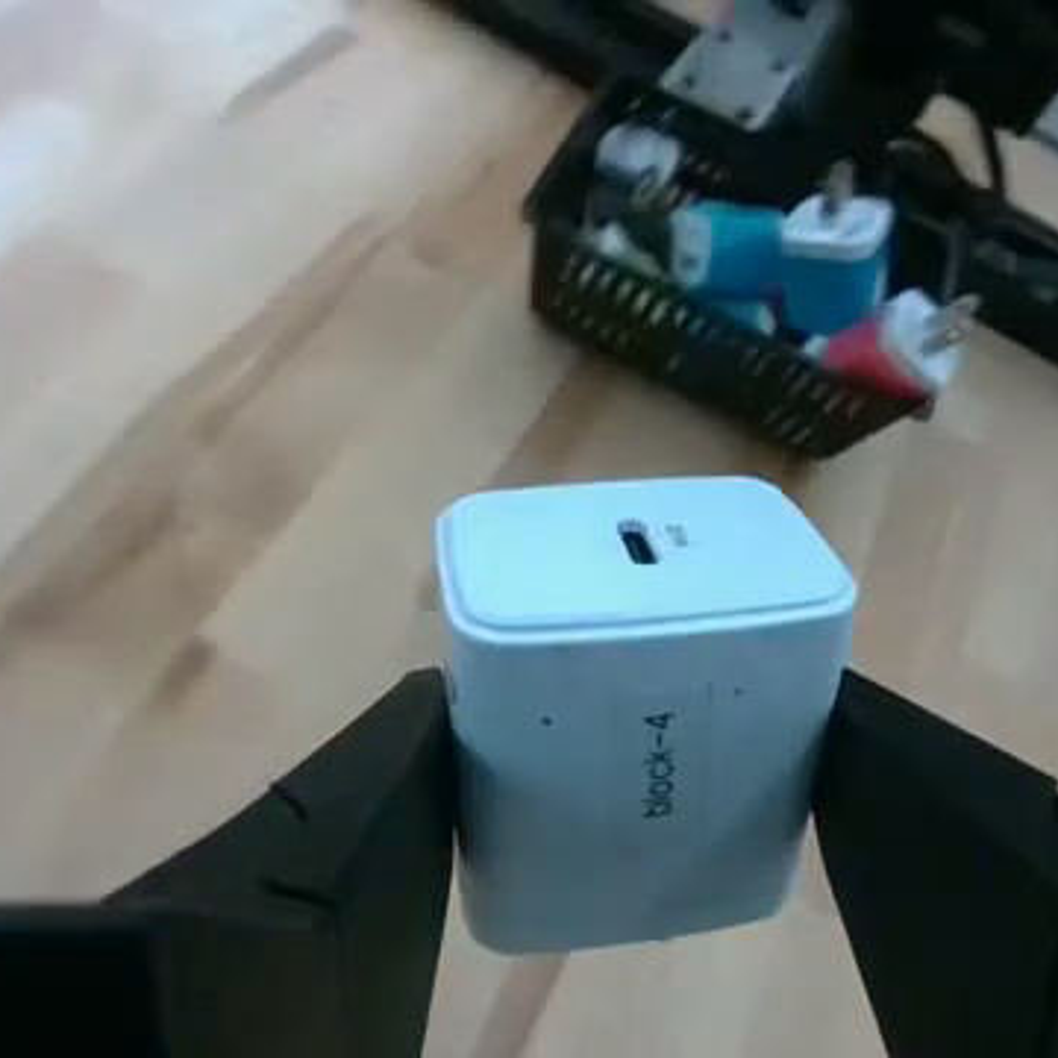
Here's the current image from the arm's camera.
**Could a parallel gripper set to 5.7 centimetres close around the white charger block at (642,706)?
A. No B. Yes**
B.

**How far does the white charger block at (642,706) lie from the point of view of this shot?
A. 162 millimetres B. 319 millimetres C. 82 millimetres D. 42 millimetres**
C.

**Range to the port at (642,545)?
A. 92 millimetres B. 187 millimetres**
A.

